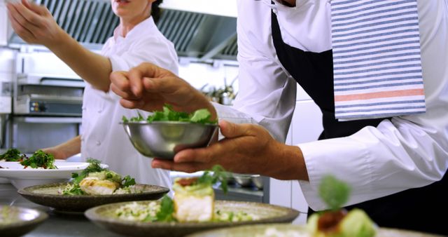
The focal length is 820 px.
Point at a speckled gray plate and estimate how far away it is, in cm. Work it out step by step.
Position in the image: (85, 200)
Endpoints: (20, 194), (169, 190)
Apparent span = sqrt((169 - 20)^2 + (194 - 190)^2) = 149 px
True span ≈ 28.8 cm
Distance = focal length * true span / apparent span = 820 * 28.8 / 149 = 158.5 cm
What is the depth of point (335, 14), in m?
1.860
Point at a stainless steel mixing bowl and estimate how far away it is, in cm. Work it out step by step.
Position in the image: (168, 137)
Endpoints: (129, 137), (217, 132)
Apparent span = sqrt((217 - 129)^2 + (137 - 132)^2) = 88 px
True span ≈ 15.1 cm
Distance = focal length * true span / apparent span = 820 * 15.1 / 88 = 140.7 cm
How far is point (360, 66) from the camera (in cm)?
178.9
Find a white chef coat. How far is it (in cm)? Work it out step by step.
Position in the image: (112, 112)
Endpoints: (112, 170), (140, 22)
Apparent span = sqrt((140 - 112)^2 + (170 - 22)^2) = 151 px
True span ≈ 50.2 cm
Distance = focal length * true span / apparent span = 820 * 50.2 / 151 = 272.6 cm
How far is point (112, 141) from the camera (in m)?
2.717
